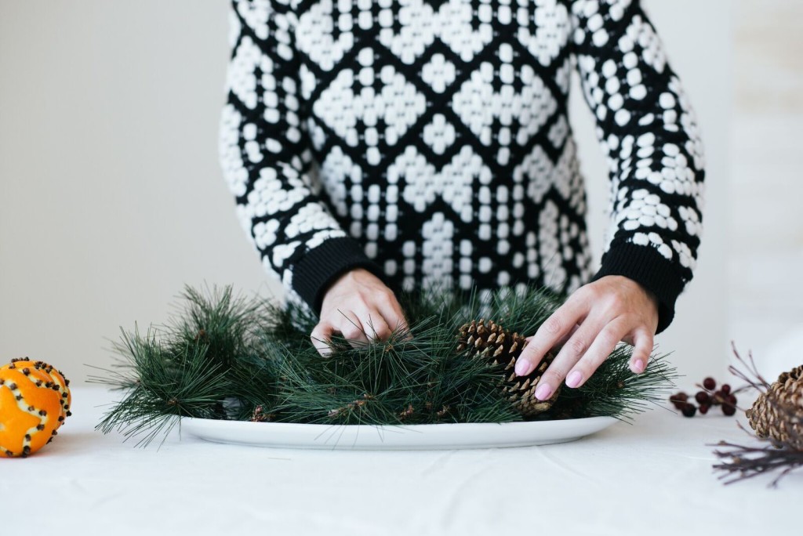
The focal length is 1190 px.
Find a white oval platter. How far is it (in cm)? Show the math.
Location: (392, 432)
Edges: (183, 432), (613, 423)
Apparent size = √((613 - 183)² + (432 - 423)²) = 430 px
Physical size ≈ 40.4 cm
Depth = focal length · physical size / apparent size = 1190 · 40.4 / 430 = 111.8 cm
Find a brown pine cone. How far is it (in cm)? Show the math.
Location: (505, 362)
Edges: (470, 322), (546, 409)
Apparent size = √((546 - 470)² + (409 - 322)²) = 116 px
Physical size ≈ 11.4 cm
Depth = focal length · physical size / apparent size = 1190 · 11.4 / 116 = 116.9 cm
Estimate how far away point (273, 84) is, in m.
1.658
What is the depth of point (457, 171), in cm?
170.5
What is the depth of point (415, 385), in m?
1.135
